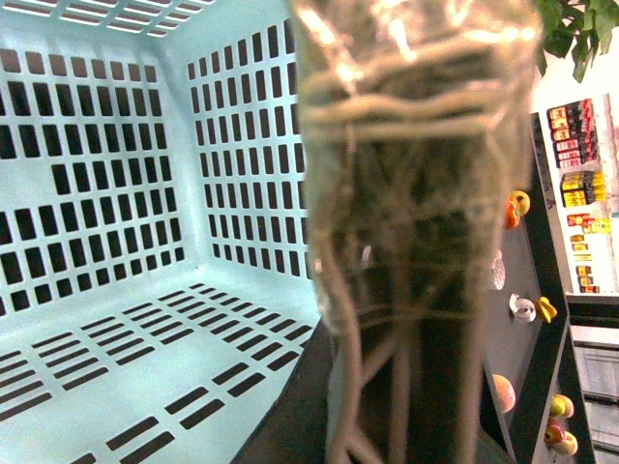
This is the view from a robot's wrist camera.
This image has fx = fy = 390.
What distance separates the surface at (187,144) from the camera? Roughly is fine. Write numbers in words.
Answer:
three hundred thirty-one millimetres
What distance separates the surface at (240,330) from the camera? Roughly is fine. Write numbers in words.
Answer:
two hundred seventy-eight millimetres
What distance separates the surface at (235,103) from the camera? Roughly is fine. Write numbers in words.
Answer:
two hundred ninety-six millimetres
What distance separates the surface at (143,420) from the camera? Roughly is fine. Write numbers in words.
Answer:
two hundred three millimetres
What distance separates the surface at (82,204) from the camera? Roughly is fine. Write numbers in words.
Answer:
two hundred eighty-four millimetres
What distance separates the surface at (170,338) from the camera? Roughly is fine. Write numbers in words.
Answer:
two hundred seventy millimetres
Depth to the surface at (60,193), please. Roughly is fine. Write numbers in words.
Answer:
two hundred seventy-two millimetres
